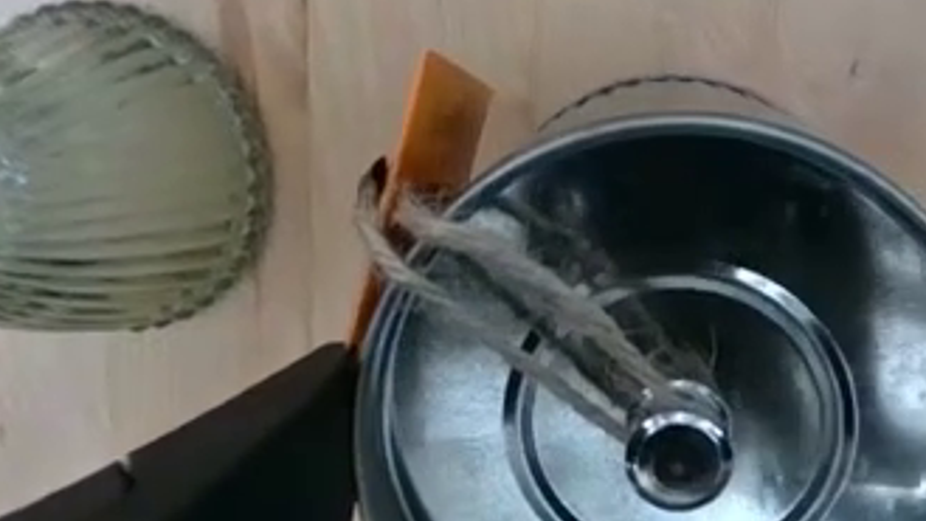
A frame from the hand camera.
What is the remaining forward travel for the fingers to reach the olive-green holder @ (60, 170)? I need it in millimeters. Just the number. 50
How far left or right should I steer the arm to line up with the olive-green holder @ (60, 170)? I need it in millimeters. 101 left
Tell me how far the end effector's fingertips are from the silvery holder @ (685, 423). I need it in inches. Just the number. 0.5
